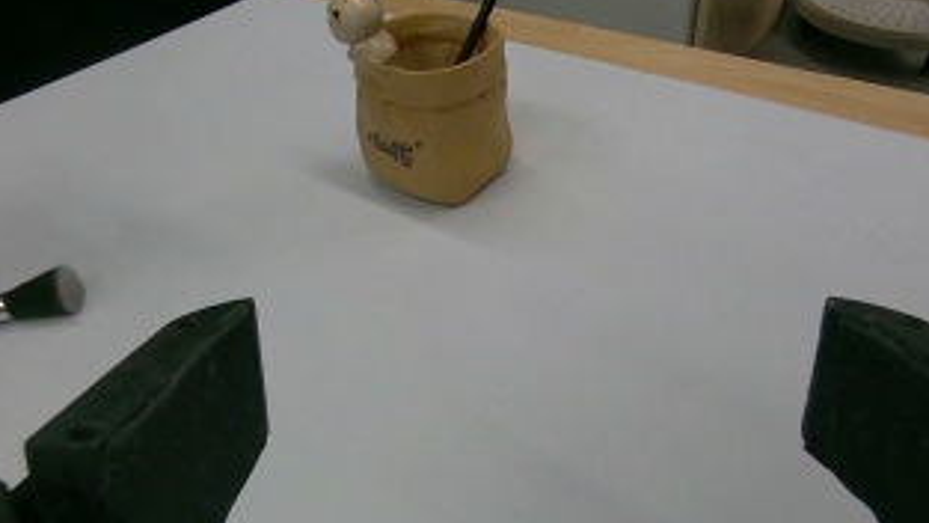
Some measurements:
**If we want the tan cup at <431, 102> and the thin brush at <46, 295> less likely to touch, which way should the thin brush at <46, 295> be nudged sideways in the picture, right or left?
A) left
B) right**
A

**Which horizontal direction in the image must a gripper holding the tan cup at <431, 102> go to deliver it to the thin brush at <46, 295>, right or left?
A) right
B) left**
B

